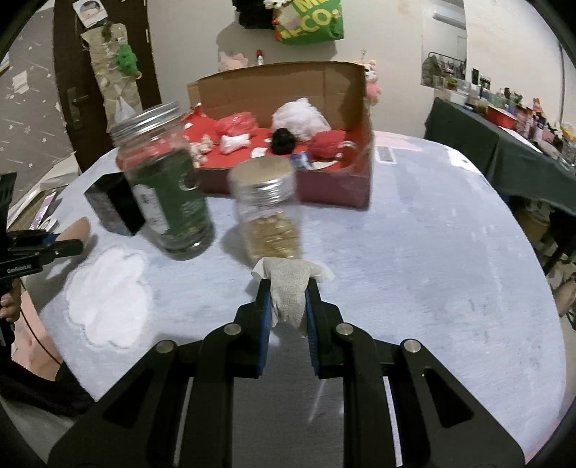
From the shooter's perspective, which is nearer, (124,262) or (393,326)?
(393,326)

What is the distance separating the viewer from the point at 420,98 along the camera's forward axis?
2.999ft

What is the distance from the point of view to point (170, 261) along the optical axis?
180mm

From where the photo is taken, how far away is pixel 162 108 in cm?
11.4

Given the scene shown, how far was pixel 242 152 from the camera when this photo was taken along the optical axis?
333 mm

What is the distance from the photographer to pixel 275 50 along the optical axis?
3.117 ft

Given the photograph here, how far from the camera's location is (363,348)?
2.59 inches

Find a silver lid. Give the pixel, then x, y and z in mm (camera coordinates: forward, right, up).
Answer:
[146, 122], at (109, -90, 69)

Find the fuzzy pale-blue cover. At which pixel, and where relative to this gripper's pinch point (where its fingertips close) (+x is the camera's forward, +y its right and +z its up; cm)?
(431,252), offset (3.4, 12.6, 1.7)

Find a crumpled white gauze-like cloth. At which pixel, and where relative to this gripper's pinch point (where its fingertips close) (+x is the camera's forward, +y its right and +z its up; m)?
(289,292), offset (-0.021, 0.001, 0.005)

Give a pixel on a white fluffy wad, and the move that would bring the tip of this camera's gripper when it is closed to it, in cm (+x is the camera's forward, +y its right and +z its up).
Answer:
(300, 117), offset (18.7, 2.1, 21.3)

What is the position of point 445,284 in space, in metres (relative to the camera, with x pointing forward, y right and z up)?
(0.138, 0.124, -0.042)

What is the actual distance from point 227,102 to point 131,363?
481mm

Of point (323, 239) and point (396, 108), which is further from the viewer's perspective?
point (396, 108)

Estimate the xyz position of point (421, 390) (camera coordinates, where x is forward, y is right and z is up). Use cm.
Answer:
(4.3, 3.9, -4.7)

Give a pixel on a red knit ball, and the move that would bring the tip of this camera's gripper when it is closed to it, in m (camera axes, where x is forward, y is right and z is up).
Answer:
(328,144), offset (0.145, 0.054, 0.149)

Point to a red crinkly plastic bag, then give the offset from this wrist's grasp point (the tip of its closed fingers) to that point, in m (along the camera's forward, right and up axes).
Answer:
(235, 124), offset (0.220, -0.090, 0.220)

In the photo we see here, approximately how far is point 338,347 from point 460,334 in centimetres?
11.0

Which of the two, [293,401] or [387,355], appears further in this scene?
[293,401]

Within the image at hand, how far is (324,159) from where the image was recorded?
0.29 metres

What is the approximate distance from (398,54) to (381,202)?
117.4cm

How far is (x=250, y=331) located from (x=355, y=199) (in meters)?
0.16

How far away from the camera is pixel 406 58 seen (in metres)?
0.79
